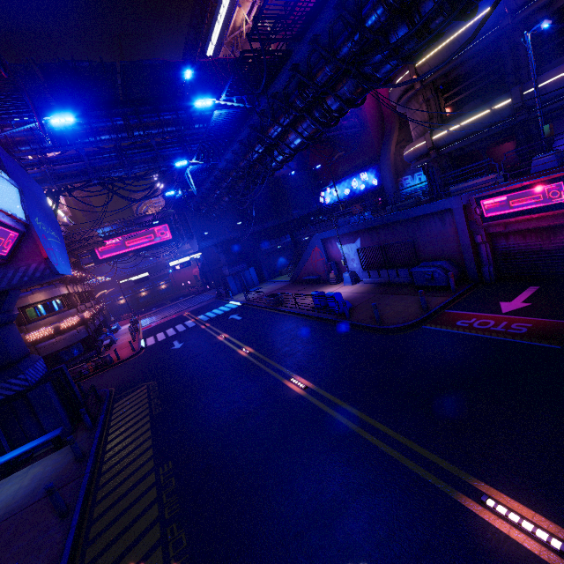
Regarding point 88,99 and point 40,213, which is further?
point 88,99

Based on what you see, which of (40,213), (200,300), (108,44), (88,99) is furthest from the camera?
(108,44)

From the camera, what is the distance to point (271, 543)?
19.2ft

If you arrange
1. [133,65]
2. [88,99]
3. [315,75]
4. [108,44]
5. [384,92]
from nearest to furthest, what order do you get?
1. [315,75]
2. [133,65]
3. [88,99]
4. [384,92]
5. [108,44]

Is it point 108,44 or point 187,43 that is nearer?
point 187,43

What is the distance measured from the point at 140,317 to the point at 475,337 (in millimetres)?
51241

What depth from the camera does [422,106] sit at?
1991 cm

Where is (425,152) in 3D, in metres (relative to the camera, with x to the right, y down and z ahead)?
(10.32, -9.37, 20.33)

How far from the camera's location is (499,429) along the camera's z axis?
21.8 ft

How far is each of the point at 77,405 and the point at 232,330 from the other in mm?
10586

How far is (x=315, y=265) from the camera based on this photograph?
2772 cm

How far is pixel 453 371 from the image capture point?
29.9 ft

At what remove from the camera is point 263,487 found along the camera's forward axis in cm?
725

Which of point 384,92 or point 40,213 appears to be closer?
point 40,213

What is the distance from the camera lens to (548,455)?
5734mm

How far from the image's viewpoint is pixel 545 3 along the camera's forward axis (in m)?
13.6

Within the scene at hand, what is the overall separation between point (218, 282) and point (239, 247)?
18127 millimetres

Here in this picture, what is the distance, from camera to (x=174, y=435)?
428 inches

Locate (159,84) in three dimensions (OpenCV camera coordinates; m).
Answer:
(-9.12, -14.78, 21.06)

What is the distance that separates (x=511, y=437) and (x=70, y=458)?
15.1 m

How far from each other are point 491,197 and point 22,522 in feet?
70.0

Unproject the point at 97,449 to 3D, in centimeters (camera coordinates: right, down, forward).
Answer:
(-761, 692, 1162)

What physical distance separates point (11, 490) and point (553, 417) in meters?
17.6
